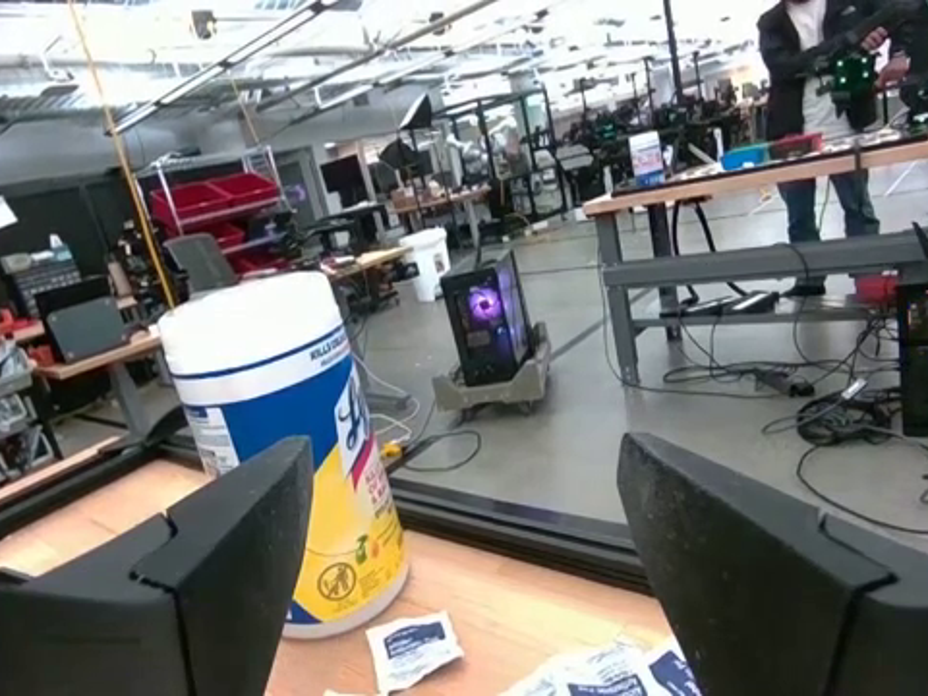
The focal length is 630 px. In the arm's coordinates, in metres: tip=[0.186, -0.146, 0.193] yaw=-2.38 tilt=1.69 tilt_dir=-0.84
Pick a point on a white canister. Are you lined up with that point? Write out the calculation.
White canister: pixel (339, 519)
Going straight down, the gripper lands: below the picture
Offset right in the picture ≈ -0.084 m
Offset up in the picture ≈ 0.241 m
Picture right, in the arm's axes = (cos(yaw), sin(yaw)) = (cos(-2.38), sin(-2.38)) = (-0.724, -0.690)
Picture up, in the arm's axes = (-sin(yaw), cos(yaw)) = (0.690, -0.724)
Move = offset right × picture right + offset up × picture up = -0.084 × (-0.724, -0.690) + 0.241 × (0.690, -0.724) = (0.227, -0.117) m
Target = tip + move = (0.186, -0.146) + (0.227, -0.117) = (0.413, -0.263) m
Distance to move = √(0.227² + (-0.117)²) = 0.255 m
Lined up (within 0.02 m)? 0.255 ≥ 0.02, so no
